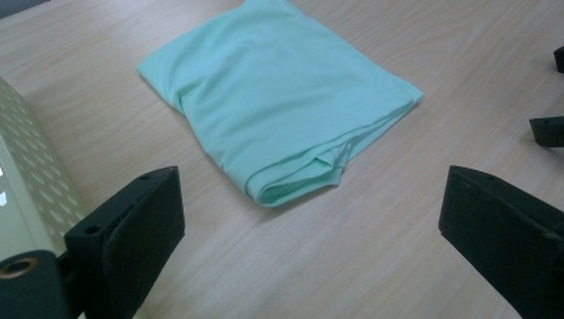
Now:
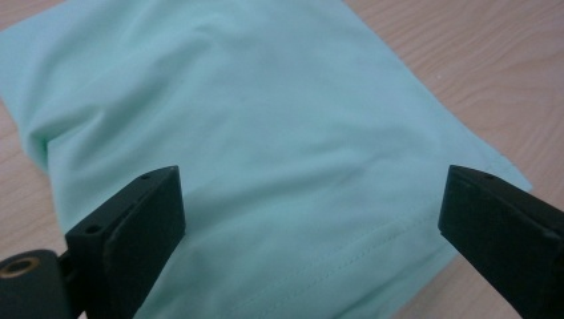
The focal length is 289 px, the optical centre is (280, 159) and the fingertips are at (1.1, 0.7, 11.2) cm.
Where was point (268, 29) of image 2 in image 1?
[277, 38]
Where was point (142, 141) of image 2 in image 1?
[224, 92]
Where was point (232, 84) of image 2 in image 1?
[263, 65]
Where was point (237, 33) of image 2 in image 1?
[262, 41]
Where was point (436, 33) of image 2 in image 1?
[374, 31]
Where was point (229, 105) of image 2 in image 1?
[263, 74]
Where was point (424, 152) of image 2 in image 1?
[365, 84]
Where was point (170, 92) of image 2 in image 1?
[234, 71]
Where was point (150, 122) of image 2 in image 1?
[226, 84]
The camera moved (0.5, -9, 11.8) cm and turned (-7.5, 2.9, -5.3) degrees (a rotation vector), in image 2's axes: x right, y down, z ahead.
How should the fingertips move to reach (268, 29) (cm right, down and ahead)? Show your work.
Match in image 1: (277, 38)
Lens distortion: small
Corrected for the turn = (277, 38) rotated by (7.5, -2.9, 5.3) degrees = (275, -10)
Disparity in y = -10 - 29 = -39 px
Pixels from centre = -10 - 159 = -169 px
Depth = (focal length * move down - pixels from centre * move ahead) / disparity = (289 * (-9) - (-169) * 11.8) / (-39) = (-2601 - (-1994.2)) / (-39) = -606.8 / (-39) = 15.6 cm
Right of the camera = (x - centre x) * depth / focal length = (268 - 280) * 15.6 / 289 = -0.6 cm
Down from the camera = (y - centre y) * depth / focal length = (29 - 159) * 15.6 / 289 = -7.0 cm
From the fingertips = (right, down, depth) - fingertips = (-0.6, -7.0, 15.6) - (1.1, 0.7, 11.2) = (-1.7, -7.7, 4.4) cm
Between the fingers? no
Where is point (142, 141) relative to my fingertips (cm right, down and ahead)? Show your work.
Match in image 1: (224, 92)
Lens distortion: small
Corrected for the turn = (224, 92) rotated by (7.5, -2.9, 5.3) degrees = (215, 44)
Disparity in y = 44 - 141 = -97 px
Pixels from centre = 44 - 159 = -115 px
Depth = (focal length * move down - pixels from centre * move ahead) / disparity = (289 * (-9) - (-115) * 11.8) / (-97) = (-2601 - (-1357)) / (-97) = -1244 / (-97) = 12.8 cm
Right of the camera = (x - centre x) * depth / focal length = (142 - 280) * 12.8 / 289 = -6.1 cm
Down from the camera = (y - centre y) * depth / focal length = (141 - 159) * 12.8 / 289 = -0.8 cm
From the fingertips = (right, down, depth) - fingertips = (-6.1, -0.8, 12.8) - (1.1, 0.7, 11.2) = (-7.2, -1.5, 1.6) cm
Between the fingers? no
